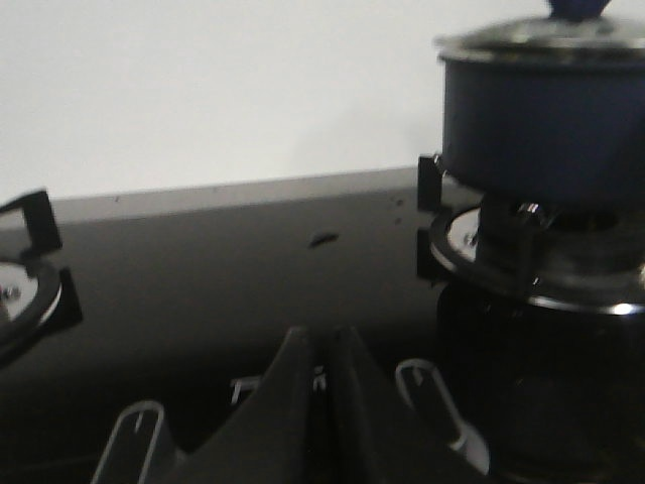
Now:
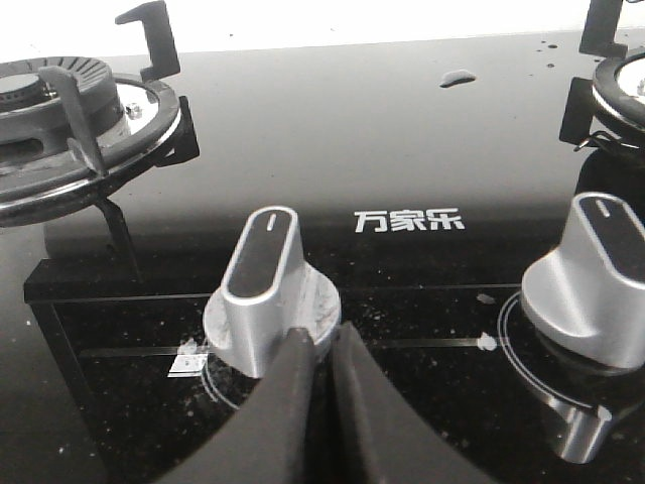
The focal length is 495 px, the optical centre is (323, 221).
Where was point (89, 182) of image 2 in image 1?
out of view
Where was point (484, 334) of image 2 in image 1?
out of view
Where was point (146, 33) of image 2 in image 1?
[27, 217]
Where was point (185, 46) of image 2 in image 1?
[71, 212]
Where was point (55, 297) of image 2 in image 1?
out of view
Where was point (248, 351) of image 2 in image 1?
out of view
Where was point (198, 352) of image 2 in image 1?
out of view
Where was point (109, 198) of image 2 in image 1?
out of view
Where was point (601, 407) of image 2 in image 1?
out of view
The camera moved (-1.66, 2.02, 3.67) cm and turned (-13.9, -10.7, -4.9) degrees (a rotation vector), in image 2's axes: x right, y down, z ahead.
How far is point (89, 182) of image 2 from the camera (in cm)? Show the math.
Match in image 1: out of view, so can't triangulate
Depth by eye ≈ 26.3 cm
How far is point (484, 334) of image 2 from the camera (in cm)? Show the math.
Match in image 1: out of view, so can't triangulate
Depth by eye ≈ 16.7 cm
